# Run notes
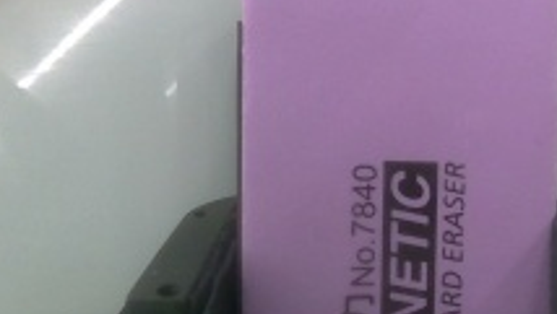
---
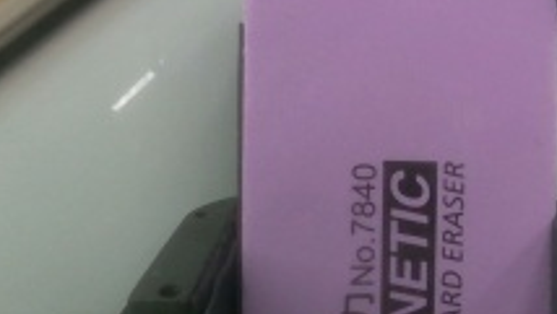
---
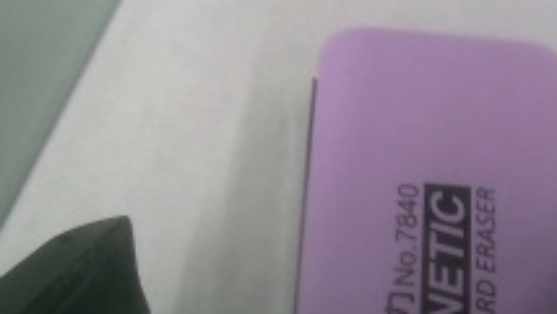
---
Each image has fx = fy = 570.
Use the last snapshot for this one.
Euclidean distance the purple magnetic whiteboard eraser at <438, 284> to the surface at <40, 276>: 61 mm
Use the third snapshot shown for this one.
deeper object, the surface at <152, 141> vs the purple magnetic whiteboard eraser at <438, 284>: the surface at <152, 141>
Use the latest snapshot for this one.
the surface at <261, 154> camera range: 131 mm
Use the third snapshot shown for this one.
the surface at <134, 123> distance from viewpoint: 134 mm
